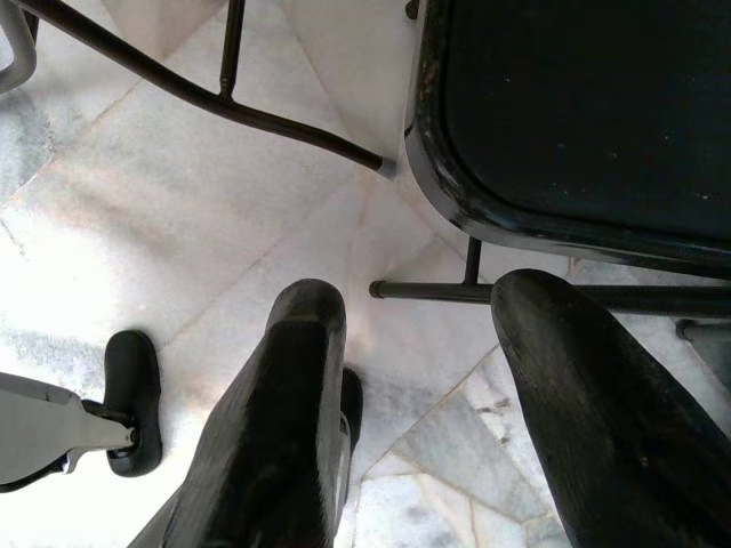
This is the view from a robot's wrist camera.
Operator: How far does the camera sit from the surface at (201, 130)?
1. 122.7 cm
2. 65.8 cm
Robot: 2
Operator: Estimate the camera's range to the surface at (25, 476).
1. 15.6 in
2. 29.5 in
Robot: 1
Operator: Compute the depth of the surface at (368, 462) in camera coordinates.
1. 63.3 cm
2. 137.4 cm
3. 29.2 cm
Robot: 1
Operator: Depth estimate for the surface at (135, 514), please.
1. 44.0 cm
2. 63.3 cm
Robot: 2
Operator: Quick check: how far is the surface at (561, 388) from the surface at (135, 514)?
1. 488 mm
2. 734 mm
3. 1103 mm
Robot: 2
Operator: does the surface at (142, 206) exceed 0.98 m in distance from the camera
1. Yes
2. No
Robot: 2
